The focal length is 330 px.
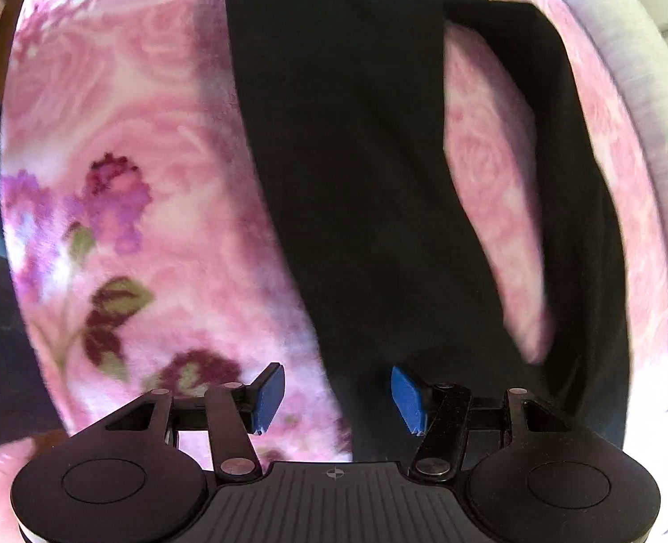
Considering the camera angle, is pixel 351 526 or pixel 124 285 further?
pixel 124 285

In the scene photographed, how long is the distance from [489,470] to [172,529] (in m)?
0.059

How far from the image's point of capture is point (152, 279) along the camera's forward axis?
0.148 m

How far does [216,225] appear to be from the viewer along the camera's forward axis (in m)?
0.157

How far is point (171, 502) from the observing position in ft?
0.136

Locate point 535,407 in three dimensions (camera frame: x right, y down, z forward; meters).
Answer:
(0.058, 0.038, 0.075)

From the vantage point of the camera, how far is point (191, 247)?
0.504 feet

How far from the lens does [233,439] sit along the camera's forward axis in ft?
0.214

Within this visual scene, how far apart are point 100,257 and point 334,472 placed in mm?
153

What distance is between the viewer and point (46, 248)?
0.419ft

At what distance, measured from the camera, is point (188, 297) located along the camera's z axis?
0.503 feet

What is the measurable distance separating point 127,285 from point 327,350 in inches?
4.35

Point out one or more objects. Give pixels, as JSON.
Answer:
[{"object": "sleeve-like strip", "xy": [576, 196]}, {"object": "blanket", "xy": [135, 161]}]

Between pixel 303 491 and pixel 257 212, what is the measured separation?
13.8cm

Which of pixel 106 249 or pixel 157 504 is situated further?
pixel 106 249

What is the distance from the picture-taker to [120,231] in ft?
0.466

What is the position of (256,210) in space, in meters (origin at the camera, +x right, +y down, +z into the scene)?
(-0.039, -0.031, 0.163)
